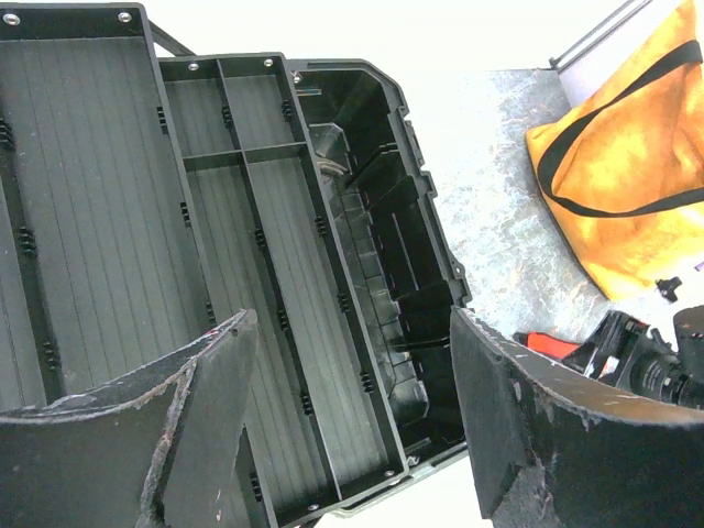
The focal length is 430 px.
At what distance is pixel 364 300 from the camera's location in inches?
20.49

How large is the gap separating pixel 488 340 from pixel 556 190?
611mm

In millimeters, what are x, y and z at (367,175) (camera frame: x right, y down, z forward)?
(11, -107, 513)

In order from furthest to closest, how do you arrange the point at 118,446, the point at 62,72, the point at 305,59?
the point at 305,59
the point at 62,72
the point at 118,446

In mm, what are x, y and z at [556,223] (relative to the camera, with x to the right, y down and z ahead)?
(316, -66, 688)

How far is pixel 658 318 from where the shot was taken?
2.402 feet

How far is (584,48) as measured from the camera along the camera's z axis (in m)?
0.759

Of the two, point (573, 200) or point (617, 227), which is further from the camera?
point (573, 200)

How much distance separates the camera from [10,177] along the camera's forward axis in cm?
25.8

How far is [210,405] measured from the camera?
0.339 feet

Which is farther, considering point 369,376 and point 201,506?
point 369,376

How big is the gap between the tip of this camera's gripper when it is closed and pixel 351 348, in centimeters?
22.3

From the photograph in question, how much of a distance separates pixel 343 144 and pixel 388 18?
0.173m

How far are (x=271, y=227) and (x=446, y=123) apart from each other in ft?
1.291

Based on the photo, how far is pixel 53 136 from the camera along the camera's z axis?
0.272 metres

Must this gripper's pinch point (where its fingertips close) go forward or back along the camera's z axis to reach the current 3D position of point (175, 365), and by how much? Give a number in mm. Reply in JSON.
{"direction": "back", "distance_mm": 53}

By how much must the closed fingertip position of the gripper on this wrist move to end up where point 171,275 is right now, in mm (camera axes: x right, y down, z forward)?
(-120, -13, 129)

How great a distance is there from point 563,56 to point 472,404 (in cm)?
86.6

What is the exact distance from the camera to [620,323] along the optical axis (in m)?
0.471

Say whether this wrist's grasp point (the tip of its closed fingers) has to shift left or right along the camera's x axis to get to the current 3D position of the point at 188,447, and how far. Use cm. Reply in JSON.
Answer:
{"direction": "left", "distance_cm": 3.4}

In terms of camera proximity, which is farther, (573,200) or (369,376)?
(573,200)

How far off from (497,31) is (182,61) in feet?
1.676

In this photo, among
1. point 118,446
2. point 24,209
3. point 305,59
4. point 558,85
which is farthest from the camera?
point 558,85

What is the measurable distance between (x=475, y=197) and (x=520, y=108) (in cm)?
21.1

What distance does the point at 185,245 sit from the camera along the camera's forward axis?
285mm

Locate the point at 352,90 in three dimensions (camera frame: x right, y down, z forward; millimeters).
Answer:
(-7, -202, 498)

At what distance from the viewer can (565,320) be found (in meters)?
0.649
